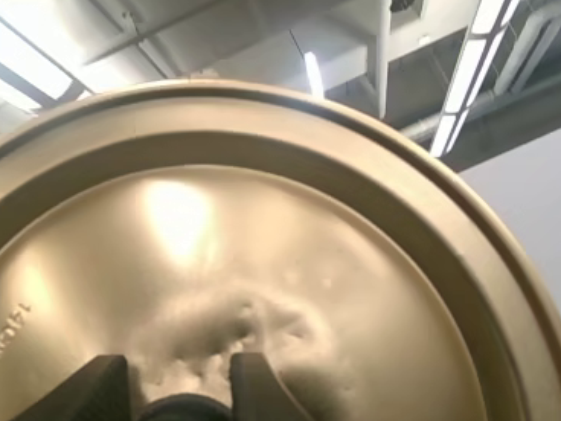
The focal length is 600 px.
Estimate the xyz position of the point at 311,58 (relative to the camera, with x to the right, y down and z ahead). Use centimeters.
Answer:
(15.8, -78.8, 312.6)

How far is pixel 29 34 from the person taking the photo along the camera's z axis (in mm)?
1847

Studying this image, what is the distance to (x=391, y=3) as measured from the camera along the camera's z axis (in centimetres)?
266.6

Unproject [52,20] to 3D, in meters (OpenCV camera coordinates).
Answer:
(-0.715, -0.595, 1.828)

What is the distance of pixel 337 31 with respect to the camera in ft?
9.911

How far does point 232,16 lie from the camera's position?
6.758 feet

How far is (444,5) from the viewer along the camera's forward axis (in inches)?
124.10

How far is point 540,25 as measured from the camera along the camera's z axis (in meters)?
3.760

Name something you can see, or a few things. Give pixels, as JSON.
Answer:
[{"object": "lid", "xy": [205, 232]}]

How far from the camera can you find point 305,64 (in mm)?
3154

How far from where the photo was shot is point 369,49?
10.912ft

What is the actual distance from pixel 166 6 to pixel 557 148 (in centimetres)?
167.9
